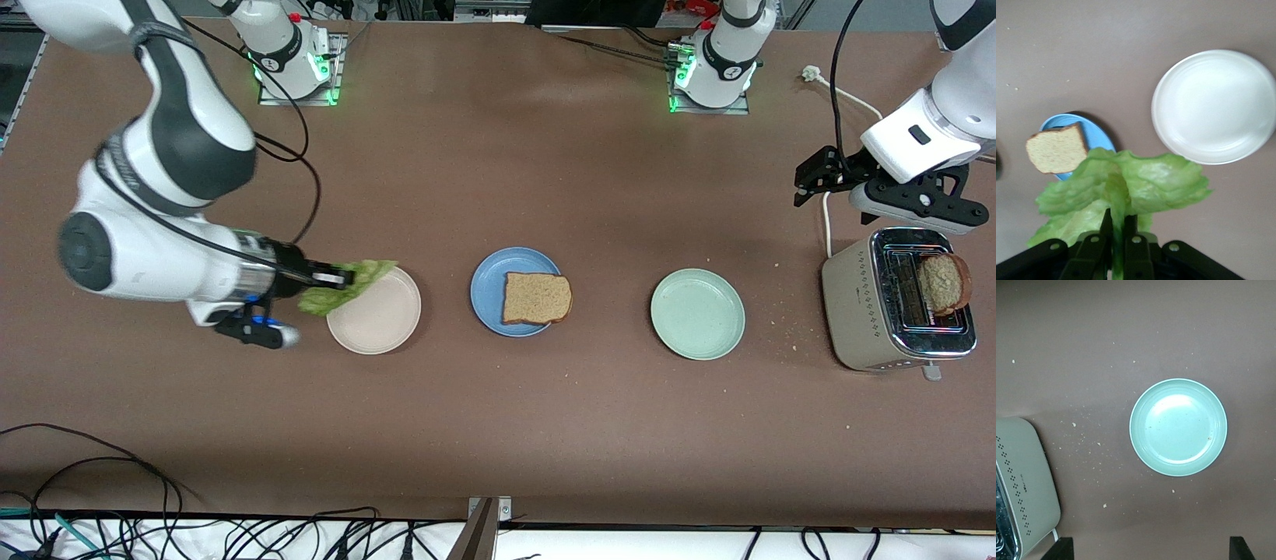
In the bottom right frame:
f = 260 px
Robot, how far are your fingertips from the toaster seen at (996, 508)? In centimeters, please. Answer: 32.9 centimetres
